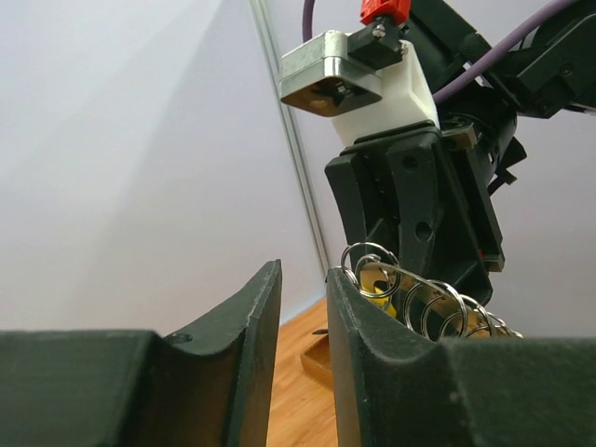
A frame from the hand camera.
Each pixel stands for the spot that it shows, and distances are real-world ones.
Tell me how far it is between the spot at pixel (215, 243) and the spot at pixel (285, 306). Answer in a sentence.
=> The distance of the spot at pixel (215, 243) from the spot at pixel (285, 306) is about 283 mm.
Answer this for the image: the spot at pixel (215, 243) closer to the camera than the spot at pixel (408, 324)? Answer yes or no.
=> no
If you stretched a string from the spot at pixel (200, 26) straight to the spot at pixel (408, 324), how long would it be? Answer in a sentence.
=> The spot at pixel (200, 26) and the spot at pixel (408, 324) sit about 877 mm from each other.
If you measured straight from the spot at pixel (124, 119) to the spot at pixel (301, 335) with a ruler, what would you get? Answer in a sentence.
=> As the crow flies, the spot at pixel (124, 119) to the spot at pixel (301, 335) is 640 mm.
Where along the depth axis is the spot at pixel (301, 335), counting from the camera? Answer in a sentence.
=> The spot at pixel (301, 335) is at a depth of 917 mm.
